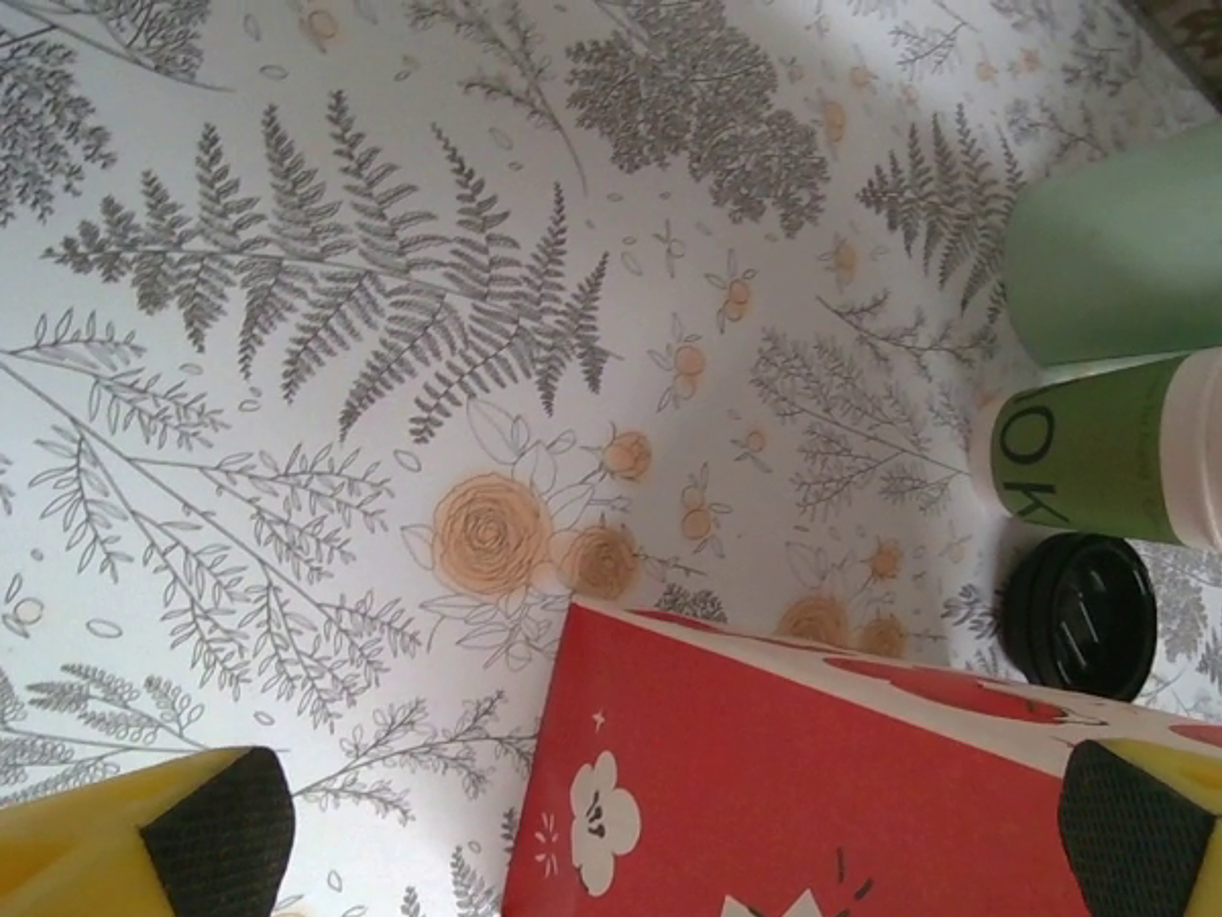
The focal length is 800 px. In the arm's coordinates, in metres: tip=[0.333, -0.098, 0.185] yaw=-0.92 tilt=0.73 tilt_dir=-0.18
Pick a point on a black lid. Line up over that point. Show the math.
Black lid: at (1080, 616)
Where the gripper would land: (359, 617)
Offset right in the image: about 0.348 m
Offset up in the image: about -0.030 m
Image right, in the arm's axes = (cos(yaw), sin(yaw)) = (cos(-0.92), sin(-0.92)) = (0.606, -0.796)
Image up, in the arm's axes = (-sin(yaw), cos(yaw)) = (0.796, 0.606)
Move = offset right * image right + offset up * image up = 0.348 * (0.606, -0.796) + (-0.030) * (0.796, 0.606) = (0.187, -0.295) m
New position = tip + move = (0.333, -0.098) + (0.187, -0.295) = (0.520, -0.393) m
Distance to move = sqrt(0.187^2 + (-0.295)^2) = 0.349 m
Already lined up (within 0.02 m)? 0.349 >= 0.02, so no
